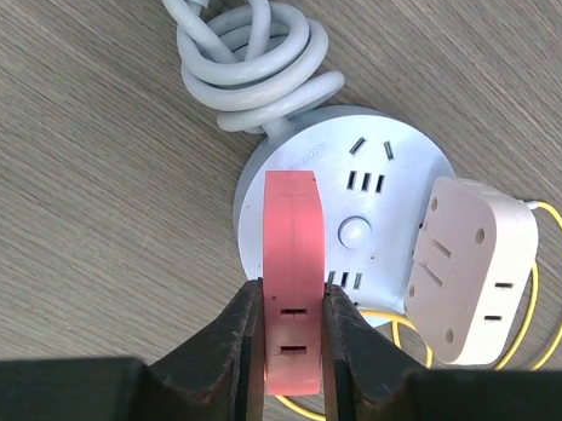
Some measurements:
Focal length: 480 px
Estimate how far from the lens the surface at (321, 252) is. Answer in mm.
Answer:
About 125 mm from the camera.
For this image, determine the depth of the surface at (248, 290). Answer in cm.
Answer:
13.4 cm from the camera.
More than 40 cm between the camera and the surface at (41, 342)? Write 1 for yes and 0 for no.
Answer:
0
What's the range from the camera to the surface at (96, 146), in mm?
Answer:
I'd say 203 mm.
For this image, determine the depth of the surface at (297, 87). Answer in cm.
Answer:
16.5 cm, roughly.
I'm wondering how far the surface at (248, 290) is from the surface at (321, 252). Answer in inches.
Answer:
Around 1.0 in, point to point.
